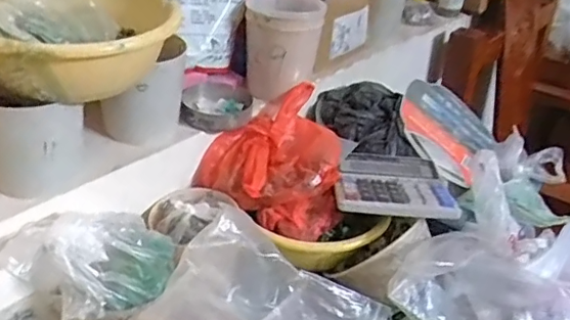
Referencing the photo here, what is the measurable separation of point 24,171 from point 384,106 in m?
0.557

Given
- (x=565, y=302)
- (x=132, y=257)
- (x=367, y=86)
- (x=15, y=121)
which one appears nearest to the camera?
(x=15, y=121)

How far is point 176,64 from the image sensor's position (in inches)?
28.45

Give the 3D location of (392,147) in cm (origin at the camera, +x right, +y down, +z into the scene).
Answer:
(16.1, -1.8, 88.8)

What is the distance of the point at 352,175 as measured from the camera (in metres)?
0.820

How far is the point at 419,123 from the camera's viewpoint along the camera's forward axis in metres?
0.947

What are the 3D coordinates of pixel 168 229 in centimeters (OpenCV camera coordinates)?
(-14.8, 8.8, 75.0)

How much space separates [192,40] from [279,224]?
0.283 meters

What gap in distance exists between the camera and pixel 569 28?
1.890m

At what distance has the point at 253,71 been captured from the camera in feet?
2.927

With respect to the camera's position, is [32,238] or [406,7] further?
[406,7]

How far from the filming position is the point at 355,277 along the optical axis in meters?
0.762

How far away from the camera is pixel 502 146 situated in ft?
3.153

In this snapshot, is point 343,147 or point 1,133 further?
point 343,147

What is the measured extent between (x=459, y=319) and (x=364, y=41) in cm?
50.5

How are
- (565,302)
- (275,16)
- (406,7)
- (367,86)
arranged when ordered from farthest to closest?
1. (406,7)
2. (367,86)
3. (275,16)
4. (565,302)

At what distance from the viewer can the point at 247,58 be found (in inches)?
35.54

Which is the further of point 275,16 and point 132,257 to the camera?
point 275,16

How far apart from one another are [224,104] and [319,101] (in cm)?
16.7

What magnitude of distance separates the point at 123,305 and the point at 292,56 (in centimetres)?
42.2

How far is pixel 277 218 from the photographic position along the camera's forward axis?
787 millimetres

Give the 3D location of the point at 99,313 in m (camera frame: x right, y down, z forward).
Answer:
(-0.201, 0.167, 0.640)

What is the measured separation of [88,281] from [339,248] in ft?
1.026
